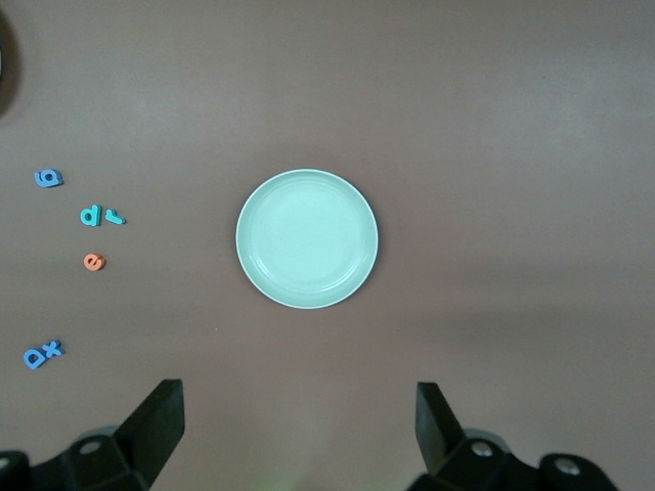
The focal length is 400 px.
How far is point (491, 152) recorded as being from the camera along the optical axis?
547mm

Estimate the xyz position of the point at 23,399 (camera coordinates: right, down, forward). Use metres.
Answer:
(-0.506, 0.251, 0.647)

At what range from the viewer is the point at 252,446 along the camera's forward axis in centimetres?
64.8

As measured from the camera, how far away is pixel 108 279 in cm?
60.2

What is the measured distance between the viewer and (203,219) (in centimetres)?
57.8

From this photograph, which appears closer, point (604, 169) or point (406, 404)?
point (604, 169)

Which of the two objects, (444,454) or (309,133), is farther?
(309,133)

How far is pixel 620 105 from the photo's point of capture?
52.9 centimetres

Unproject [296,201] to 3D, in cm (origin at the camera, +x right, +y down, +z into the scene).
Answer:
(-4.8, -6.5, 56.2)

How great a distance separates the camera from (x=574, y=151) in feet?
1.780

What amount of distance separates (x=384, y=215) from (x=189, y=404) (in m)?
0.434

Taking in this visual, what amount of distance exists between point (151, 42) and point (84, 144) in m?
0.174

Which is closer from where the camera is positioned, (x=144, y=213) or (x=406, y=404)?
(x=144, y=213)

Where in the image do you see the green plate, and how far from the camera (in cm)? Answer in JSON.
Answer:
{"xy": [306, 238], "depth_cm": 57.4}

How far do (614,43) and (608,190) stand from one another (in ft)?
0.631

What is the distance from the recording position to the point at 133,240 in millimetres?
589

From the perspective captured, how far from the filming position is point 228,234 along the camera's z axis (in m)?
0.582

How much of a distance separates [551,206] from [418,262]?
20.3 cm
